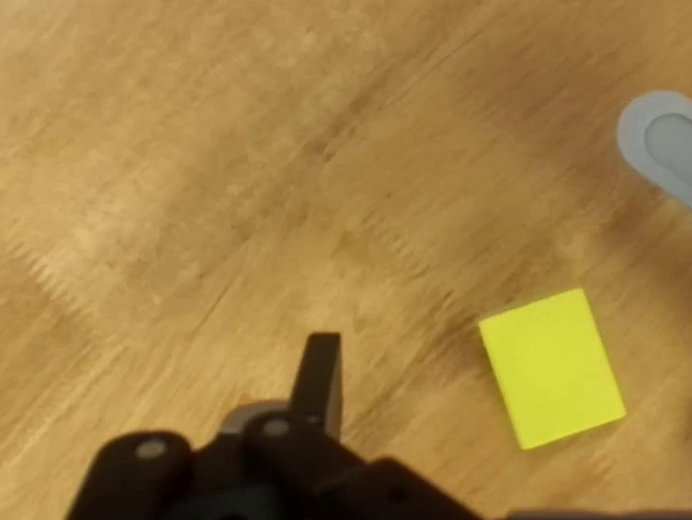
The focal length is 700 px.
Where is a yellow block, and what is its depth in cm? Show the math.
Pixel: (539, 338)
Opposite edges: (529, 304), (574, 433)
Size in pixels = √((574 - 529)² + (433 - 304)²) = 137 px
Physical size ≈ 3.4 cm
Distance from the camera = focal length × physical size / size in pixels = 700 × 3.4 / 137 = 17.4 cm
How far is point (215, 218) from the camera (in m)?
0.206
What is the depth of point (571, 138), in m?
0.204
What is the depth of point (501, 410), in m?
0.203
